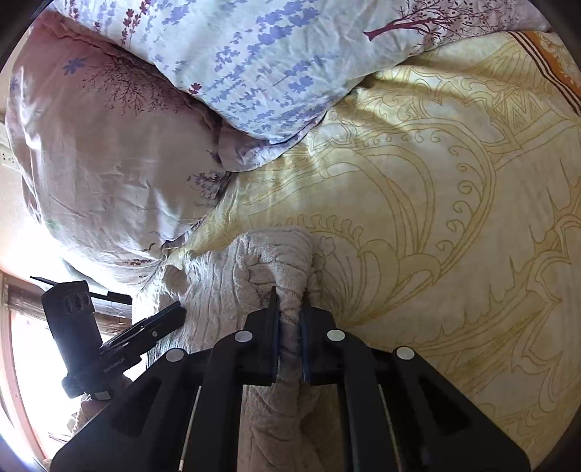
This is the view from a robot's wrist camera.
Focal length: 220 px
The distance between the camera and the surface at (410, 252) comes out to 101 mm.
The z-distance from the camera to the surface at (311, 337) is 78 mm.
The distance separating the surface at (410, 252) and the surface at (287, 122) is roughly 134 mm.
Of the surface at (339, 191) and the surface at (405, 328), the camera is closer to the surface at (405, 328).
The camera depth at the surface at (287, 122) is 165 mm.
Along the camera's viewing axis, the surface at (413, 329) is 90 mm out.
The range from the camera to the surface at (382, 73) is 126 mm.
